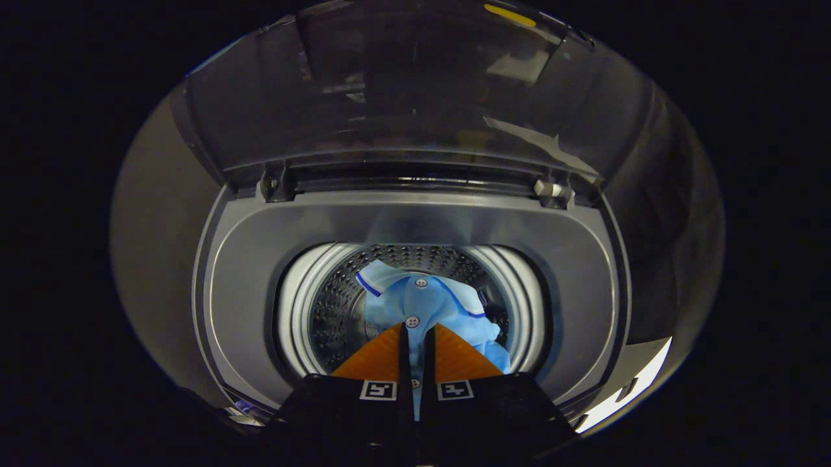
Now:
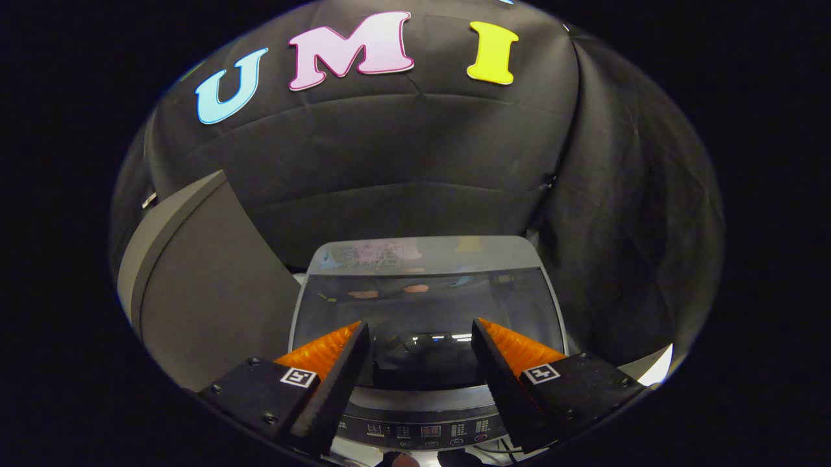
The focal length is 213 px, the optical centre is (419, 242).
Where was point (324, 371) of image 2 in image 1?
on the gripper
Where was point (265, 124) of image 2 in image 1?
out of view
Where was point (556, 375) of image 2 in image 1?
on the gripper
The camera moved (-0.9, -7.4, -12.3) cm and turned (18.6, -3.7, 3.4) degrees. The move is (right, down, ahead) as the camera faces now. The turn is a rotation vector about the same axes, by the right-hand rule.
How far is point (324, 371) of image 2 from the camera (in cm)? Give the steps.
Match in image 1: it moves with the camera, so can't triangulate
Estimated depth ≈ 7.9 cm
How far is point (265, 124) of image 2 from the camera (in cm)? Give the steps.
Match in image 1: out of view, so can't triangulate
Estimated depth ≈ 41.7 cm
